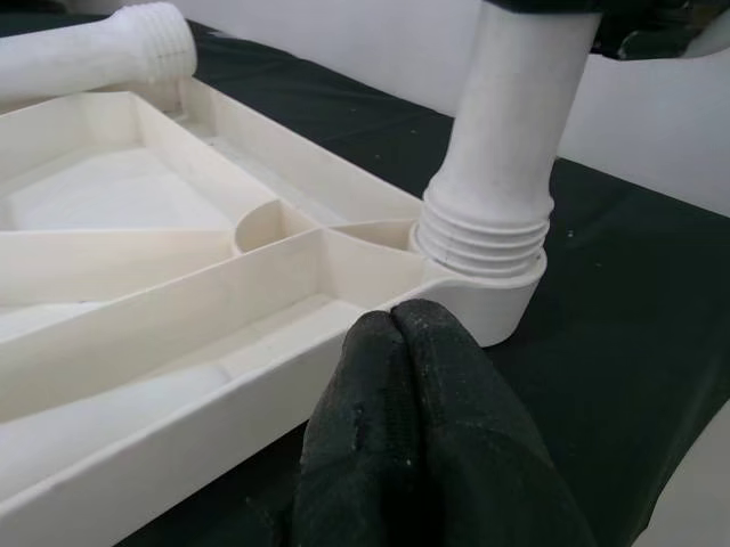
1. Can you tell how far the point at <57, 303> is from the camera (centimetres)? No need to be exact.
Looks like 22 centimetres.
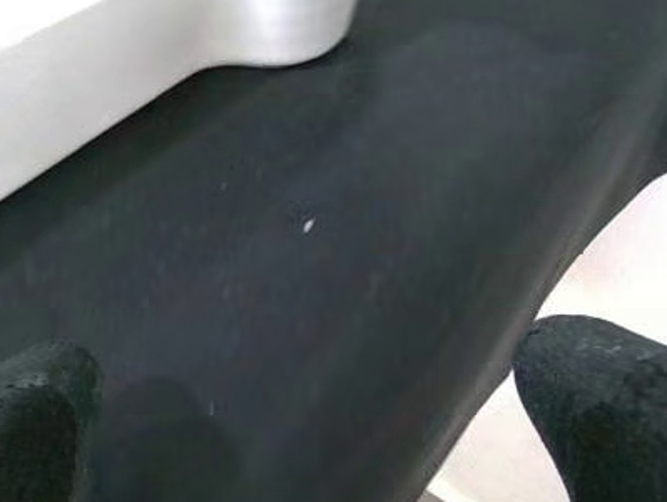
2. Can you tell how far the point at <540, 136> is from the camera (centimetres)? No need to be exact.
Looks like 20 centimetres.
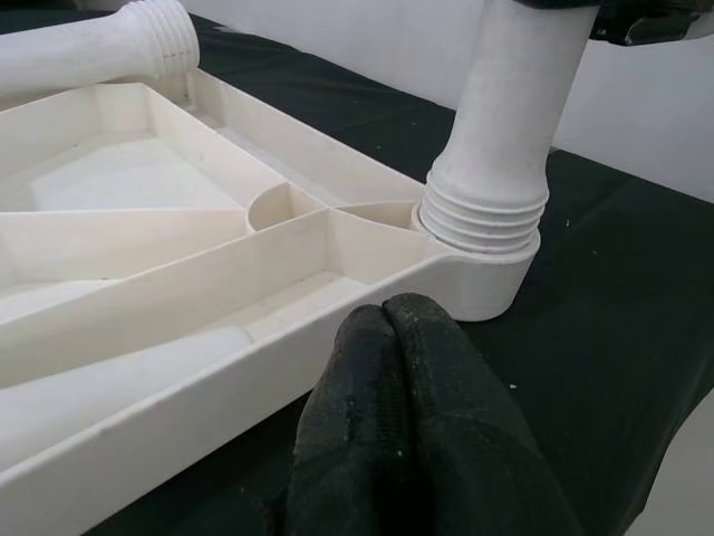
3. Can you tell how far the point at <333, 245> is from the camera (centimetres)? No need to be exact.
Looks like 24 centimetres.
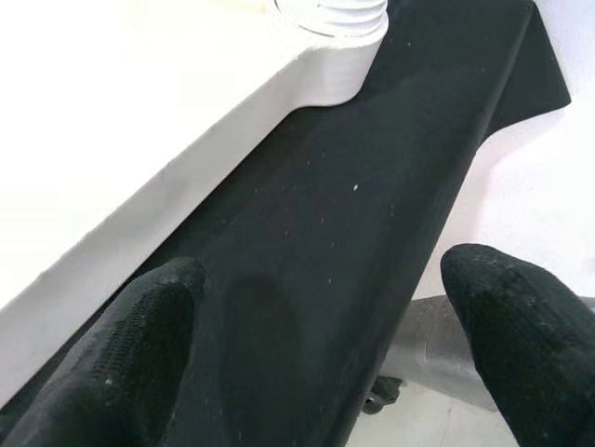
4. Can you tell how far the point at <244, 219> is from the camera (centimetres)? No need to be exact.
Looks like 16 centimetres.
